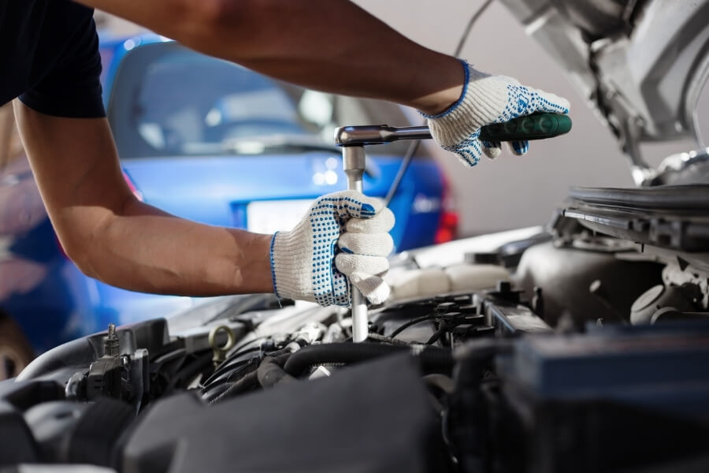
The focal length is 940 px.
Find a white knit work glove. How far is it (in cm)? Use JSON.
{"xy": [488, 111], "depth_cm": 97.0}
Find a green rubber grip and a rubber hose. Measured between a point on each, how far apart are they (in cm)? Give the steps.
Green rubber grip: pixel (527, 128), depth ≈ 101.6 cm
Rubber hose: pixel (364, 354), depth ≈ 88.2 cm
Difference in the image plane ≈ 29.0 cm
Depth difference = 101.6 - 88.2 = 13.4 cm
Total distance = sqrt(difference in the image plane^2 + depth difference^2) = sqrt(29.0^2 + 13.4^2) = 31.9 cm
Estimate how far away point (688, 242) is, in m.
0.78
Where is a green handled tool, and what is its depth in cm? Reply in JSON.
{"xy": [486, 132], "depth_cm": 102.0}
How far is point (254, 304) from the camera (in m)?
1.43
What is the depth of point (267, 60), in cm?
83.6
